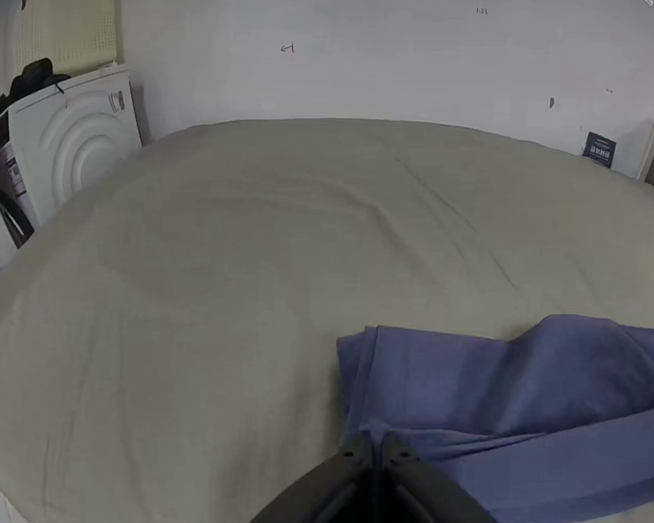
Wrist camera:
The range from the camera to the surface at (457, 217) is 328 millimeters.
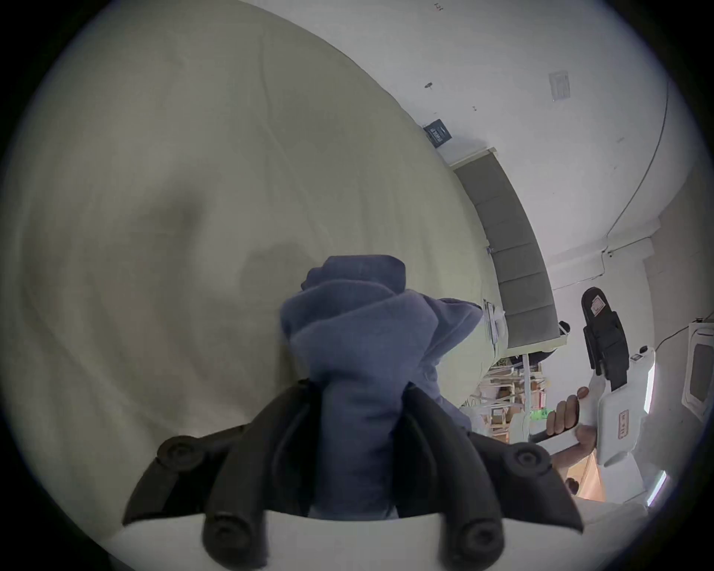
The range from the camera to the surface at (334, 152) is 198 millimeters.
